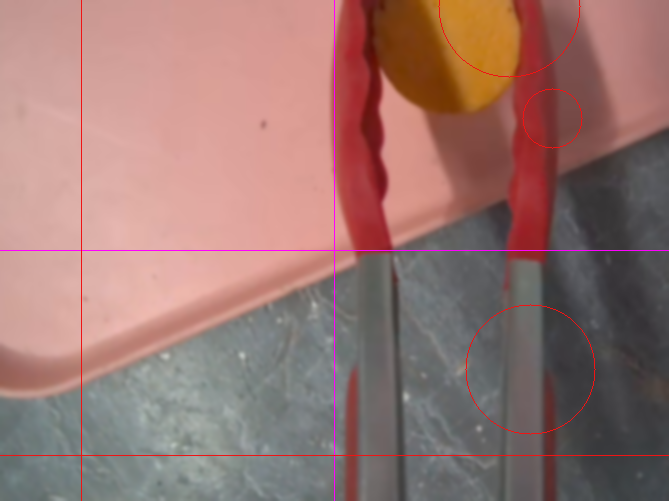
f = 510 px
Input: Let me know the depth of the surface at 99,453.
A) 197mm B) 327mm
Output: A
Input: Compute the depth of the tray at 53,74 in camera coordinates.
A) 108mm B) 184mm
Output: B
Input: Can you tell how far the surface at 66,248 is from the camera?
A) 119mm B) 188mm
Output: B
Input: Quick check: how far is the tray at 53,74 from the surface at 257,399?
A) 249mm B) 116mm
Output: B
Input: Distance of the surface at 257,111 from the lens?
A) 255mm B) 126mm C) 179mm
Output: C
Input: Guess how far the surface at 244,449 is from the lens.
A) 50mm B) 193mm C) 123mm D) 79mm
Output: B
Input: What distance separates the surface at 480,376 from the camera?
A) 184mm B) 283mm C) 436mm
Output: A
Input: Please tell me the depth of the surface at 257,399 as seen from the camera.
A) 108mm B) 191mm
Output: B
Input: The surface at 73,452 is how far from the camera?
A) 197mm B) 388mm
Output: A
